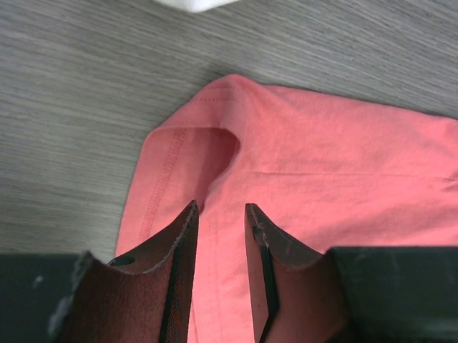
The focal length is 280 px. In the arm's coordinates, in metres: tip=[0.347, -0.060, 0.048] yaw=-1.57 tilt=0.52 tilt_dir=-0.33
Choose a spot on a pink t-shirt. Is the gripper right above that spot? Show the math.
Pink t-shirt: at (344, 171)
Going straight down, the gripper lands at: (215, 185)
Gap right in the picture ≈ 0.092 m
Gap up in the picture ≈ 0.000 m
Picture right, in the arm's axes = (cos(yaw), sin(yaw)) = (cos(-1.57), sin(-1.57)) = (0.001, -1.000)
Picture up, in the arm's axes = (-sin(yaw), cos(yaw)) = (1.000, 0.001)
Move = gap right × picture right + gap up × picture up = 0.092 × (0.001, -1.000) + 0.000 × (1.000, 0.001) = (0.000, -0.092) m
New position = tip + move = (0.347, -0.060) + (0.000, -0.092) = (0.347, -0.152) m
Distance to move = √(0.000² + (-0.092)²) = 0.092 m
Lined up (within 0.02 m)? 0.092 ≥ 0.02, so no
